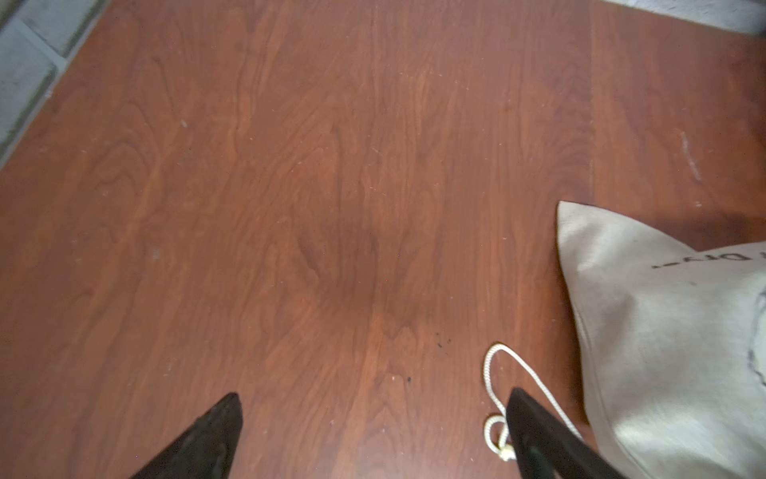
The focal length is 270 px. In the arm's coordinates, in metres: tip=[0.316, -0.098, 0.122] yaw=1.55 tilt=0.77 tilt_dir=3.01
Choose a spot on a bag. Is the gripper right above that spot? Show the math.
Bag: pixel (672, 353)
Spot straight below the gripper: (362, 363)
Offset right in the image ≈ 0.186 m
Offset up in the image ≈ 0.009 m
Image right, in the arm's axes = (cos(yaw), sin(yaw)) = (cos(1.55), sin(1.55)) = (0.021, 1.000)
Image up, in the arm's axes = (-sin(yaw), cos(yaw)) = (-1.000, 0.021)
Move = offset right × image right + offset up × image up = 0.186 × (0.021, 1.000) + 0.009 × (-1.000, 0.021) = (-0.005, 0.186) m
Target = tip + move = (0.316, -0.098) + (-0.005, 0.186) = (0.311, 0.088) m
Distance to move = √((-0.005)² + 0.186²) = 0.186 m
Lined up (within 0.02 m)? 0.186 ≥ 0.02, so no
